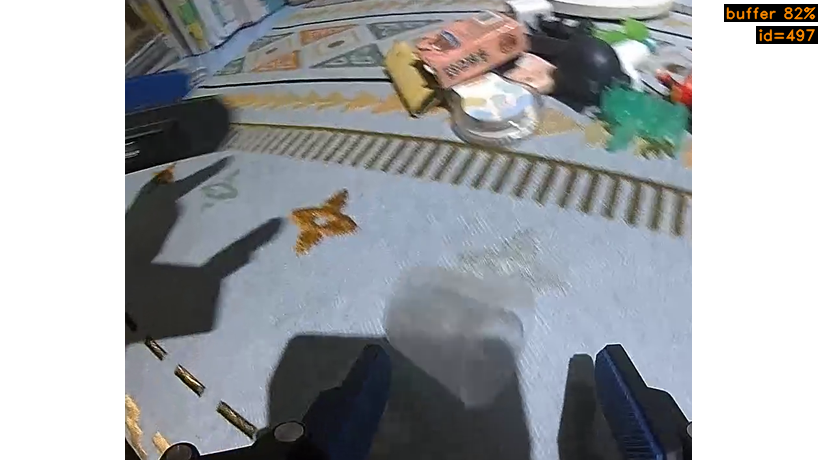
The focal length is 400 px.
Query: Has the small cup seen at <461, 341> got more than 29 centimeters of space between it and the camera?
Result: No.
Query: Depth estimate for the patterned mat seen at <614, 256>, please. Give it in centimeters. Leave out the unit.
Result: 14.2
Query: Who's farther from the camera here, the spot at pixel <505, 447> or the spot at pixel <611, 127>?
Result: spot at pixel <611, 127>
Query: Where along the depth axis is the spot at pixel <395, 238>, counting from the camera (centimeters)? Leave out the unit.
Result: 17.9
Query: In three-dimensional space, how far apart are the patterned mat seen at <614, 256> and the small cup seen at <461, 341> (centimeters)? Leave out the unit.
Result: 6.9
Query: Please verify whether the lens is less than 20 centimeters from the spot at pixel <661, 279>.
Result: Yes.
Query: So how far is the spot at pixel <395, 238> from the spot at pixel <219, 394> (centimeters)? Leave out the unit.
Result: 10.8
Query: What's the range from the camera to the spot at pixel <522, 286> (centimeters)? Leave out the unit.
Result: 14.7
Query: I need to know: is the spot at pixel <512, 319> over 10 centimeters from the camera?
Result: Yes.
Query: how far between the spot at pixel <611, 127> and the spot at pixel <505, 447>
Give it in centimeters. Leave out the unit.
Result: 16.5
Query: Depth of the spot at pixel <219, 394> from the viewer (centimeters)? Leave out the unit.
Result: 15.5
